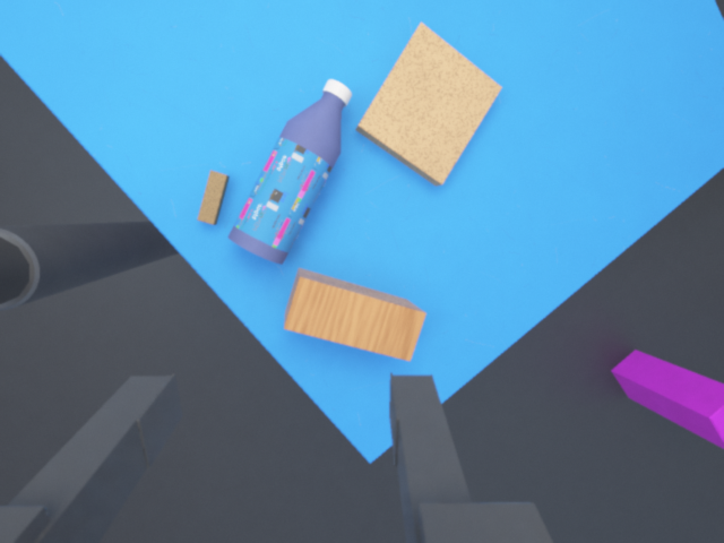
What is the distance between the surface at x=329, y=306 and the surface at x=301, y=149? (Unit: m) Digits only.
0.17
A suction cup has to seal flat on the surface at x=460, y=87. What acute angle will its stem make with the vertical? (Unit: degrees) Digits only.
0
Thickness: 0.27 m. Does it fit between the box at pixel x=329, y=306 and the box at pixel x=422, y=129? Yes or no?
no
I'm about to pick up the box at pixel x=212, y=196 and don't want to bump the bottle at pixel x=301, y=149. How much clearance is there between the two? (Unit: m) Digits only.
0.02
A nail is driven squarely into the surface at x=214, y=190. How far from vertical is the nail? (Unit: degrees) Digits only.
0
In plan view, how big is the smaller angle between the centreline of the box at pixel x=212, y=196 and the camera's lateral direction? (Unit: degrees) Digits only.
73
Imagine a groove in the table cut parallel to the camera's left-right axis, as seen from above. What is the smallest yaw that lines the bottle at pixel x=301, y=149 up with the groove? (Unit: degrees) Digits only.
62
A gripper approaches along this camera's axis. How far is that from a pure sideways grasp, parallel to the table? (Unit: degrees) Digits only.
77
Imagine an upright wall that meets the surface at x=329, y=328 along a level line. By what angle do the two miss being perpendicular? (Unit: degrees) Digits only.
0
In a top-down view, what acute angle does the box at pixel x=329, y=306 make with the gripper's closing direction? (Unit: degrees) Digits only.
18
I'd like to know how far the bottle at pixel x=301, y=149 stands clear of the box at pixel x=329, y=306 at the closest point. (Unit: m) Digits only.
0.02
